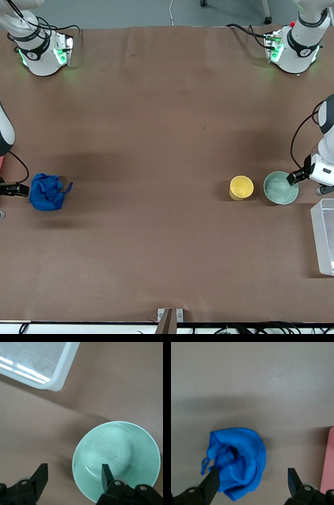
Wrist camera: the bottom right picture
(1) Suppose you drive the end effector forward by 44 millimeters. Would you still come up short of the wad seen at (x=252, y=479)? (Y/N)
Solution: Y
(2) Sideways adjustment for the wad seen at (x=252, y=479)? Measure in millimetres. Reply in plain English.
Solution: Maybe 7 millimeters to the left.
